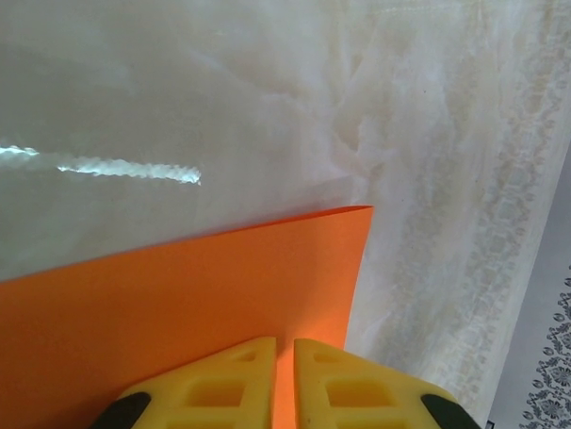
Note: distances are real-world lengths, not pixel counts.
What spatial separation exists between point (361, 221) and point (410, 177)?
0.121ft

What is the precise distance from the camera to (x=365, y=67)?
0.099 metres

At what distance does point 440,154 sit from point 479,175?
2.61 inches

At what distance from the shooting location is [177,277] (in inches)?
2.66

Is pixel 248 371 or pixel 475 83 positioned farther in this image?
pixel 475 83

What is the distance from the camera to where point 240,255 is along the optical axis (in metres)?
0.078

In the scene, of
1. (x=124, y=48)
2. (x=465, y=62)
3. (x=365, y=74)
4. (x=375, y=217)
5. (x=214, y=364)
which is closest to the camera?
(x=124, y=48)

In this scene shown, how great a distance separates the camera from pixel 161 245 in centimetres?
6.5

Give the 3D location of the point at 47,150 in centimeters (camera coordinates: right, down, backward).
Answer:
(-3.1, -0.8, -4.8)

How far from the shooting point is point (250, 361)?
0.076 meters

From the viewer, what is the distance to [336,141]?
9.7cm

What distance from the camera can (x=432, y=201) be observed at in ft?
0.526

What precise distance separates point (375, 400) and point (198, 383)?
33 mm

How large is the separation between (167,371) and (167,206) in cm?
3.3

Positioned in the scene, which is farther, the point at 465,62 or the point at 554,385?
the point at 554,385

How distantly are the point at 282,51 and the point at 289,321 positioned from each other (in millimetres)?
65

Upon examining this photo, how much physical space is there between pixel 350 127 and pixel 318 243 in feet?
0.106

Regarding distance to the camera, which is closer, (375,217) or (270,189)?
(270,189)

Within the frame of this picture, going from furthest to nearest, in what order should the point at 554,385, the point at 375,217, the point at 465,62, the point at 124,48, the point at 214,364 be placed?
the point at 554,385 → the point at 465,62 → the point at 375,217 → the point at 214,364 → the point at 124,48

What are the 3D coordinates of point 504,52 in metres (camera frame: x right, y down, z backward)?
(0.111, -0.082, -0.187)

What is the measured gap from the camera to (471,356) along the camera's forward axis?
1.078ft

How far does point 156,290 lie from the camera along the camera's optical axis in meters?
0.065

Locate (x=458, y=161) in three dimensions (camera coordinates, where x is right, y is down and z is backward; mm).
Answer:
(81, -25, -174)
